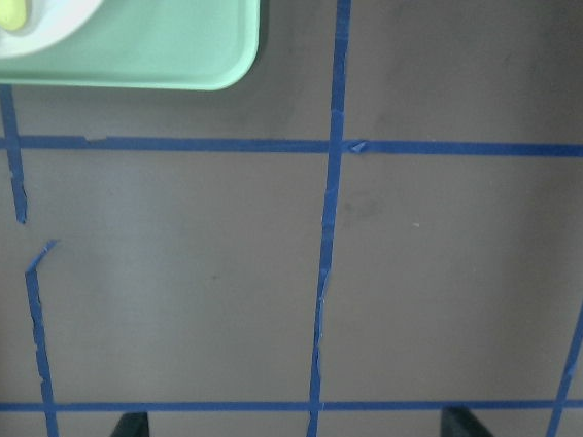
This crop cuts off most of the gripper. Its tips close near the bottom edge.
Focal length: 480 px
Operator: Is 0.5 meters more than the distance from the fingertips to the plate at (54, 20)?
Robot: Yes.
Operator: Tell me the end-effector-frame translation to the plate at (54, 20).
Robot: Left: 0.150 meters, up: 0.194 meters and forward: 0.180 meters.
